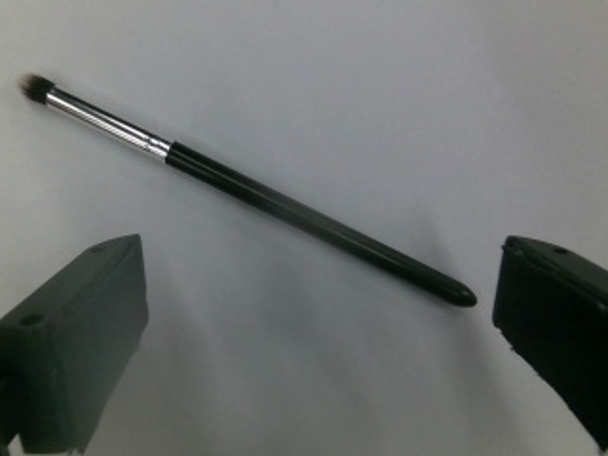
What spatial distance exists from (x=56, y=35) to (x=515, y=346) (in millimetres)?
152

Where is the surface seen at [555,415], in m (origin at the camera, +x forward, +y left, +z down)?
(0.133, -0.079, 0.059)

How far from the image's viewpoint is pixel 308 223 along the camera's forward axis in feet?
0.407

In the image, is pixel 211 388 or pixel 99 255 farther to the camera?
pixel 211 388

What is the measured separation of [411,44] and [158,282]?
10.7 cm

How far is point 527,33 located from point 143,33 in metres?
0.116

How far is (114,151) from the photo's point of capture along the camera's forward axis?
0.126 metres

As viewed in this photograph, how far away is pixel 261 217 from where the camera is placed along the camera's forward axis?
12.8cm

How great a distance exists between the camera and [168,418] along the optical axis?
13.1 cm

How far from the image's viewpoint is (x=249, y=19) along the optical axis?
12.4cm

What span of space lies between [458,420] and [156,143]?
128 mm

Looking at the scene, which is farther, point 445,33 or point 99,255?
point 445,33

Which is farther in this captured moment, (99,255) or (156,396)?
(156,396)

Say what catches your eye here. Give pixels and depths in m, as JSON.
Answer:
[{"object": "loose brush", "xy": [247, 190], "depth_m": 0.122}]

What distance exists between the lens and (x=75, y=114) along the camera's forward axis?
0.122 meters

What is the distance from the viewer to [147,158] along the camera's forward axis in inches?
4.96

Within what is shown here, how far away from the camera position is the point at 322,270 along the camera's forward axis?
0.129m

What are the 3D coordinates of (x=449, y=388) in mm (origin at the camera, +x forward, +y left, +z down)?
(132, -46, 51)
